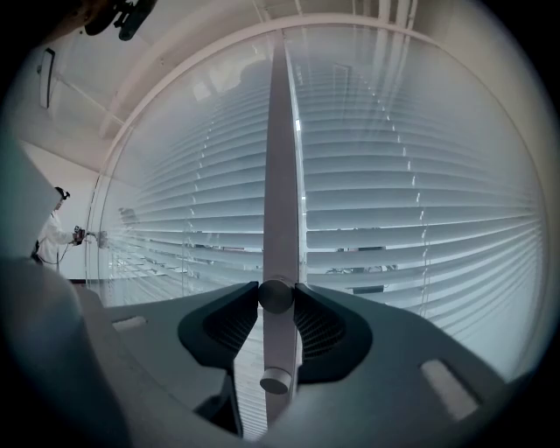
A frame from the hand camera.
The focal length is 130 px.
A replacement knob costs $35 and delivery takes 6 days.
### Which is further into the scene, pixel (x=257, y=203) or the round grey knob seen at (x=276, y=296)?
Pixel (x=257, y=203) is the more distant one.

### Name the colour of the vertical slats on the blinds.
The slats are horizontal, and pale blue-grey.

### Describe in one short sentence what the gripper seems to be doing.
The gripper seems to be grasping a round knob on an upright post.

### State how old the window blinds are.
Can't tell from the photo.

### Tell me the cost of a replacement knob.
A replacement knob costs $35.

